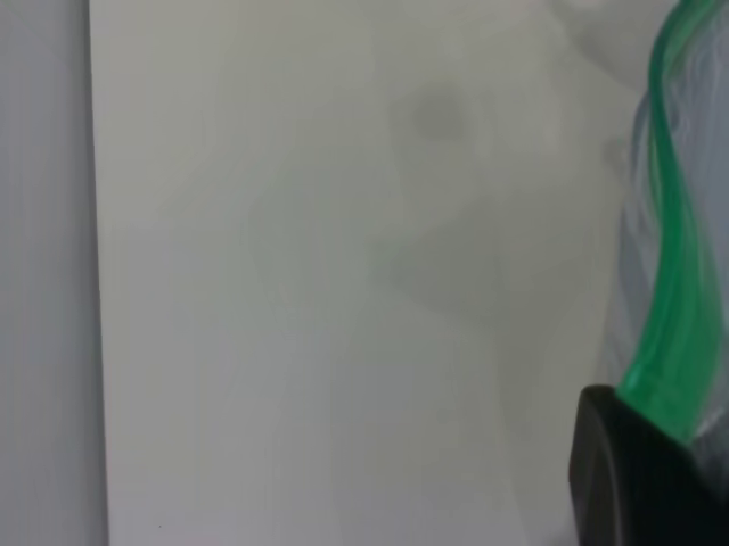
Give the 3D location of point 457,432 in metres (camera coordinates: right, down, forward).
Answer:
(0.038, 0.067, 0.309)

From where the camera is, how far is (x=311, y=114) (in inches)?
15.29

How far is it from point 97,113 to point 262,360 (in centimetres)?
20.1

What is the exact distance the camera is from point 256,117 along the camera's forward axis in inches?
15.67

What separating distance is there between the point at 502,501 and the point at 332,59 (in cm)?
25.3

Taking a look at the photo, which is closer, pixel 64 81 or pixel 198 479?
pixel 198 479

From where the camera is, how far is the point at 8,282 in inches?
14.73

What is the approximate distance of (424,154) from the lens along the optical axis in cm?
35.9

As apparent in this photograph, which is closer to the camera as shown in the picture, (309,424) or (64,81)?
(309,424)

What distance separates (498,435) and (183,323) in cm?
17.3

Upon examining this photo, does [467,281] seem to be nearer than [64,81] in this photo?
Yes

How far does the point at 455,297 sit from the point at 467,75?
122mm

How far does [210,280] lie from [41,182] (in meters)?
0.126

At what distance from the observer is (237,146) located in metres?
0.395

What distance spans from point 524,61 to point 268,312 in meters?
0.184

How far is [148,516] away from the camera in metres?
0.339

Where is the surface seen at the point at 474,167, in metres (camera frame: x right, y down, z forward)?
(0.051, -0.057, 0.349)

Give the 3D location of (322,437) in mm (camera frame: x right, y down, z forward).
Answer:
(-23, 73, 327)

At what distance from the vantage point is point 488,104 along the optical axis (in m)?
0.358

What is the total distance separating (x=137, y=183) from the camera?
1.337ft

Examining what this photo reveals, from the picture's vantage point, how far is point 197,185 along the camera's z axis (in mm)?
394
